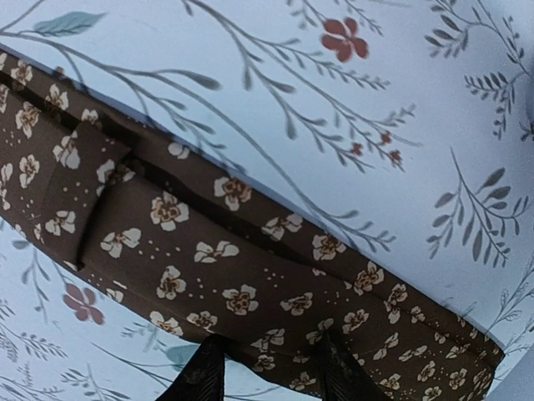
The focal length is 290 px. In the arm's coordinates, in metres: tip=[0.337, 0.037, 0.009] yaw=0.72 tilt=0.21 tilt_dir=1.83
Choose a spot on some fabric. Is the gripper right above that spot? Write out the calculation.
Fabric: pixel (128, 209)
Spot straight below the gripper: (272, 344)
Offset right in the picture ≈ -0.039 m
Offset up in the picture ≈ 0.054 m
Picture right, in the arm's axes = (cos(yaw), sin(yaw)) = (cos(0.72), sin(0.72)) = (0.752, 0.659)
Picture up, in the arm's axes = (-sin(yaw), cos(yaw)) = (-0.659, 0.752)
Move = offset right × picture right + offset up × picture up = -0.039 × (0.752, 0.659) + 0.054 × (-0.659, 0.752) = (-0.065, 0.015) m
Goal = tip + move = (0.337, 0.037) + (-0.065, 0.015) = (0.272, 0.052) m
Length of the move = √((-0.065)² + 0.015²) = 0.067 m
Lined up (within 0.02 m)? 0.067 ≥ 0.02, so no
